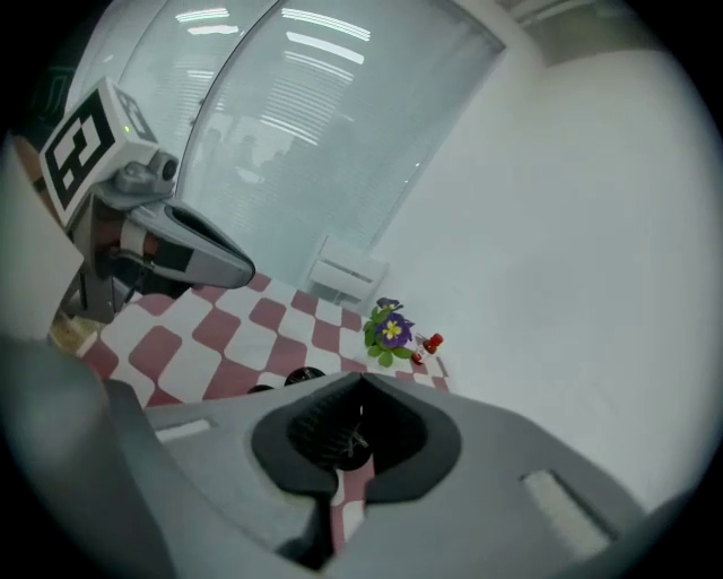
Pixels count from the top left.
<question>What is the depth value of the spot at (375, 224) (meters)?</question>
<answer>0.781</answer>
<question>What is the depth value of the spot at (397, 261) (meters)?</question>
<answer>0.899</answer>
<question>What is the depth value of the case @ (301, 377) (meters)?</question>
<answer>0.229</answer>
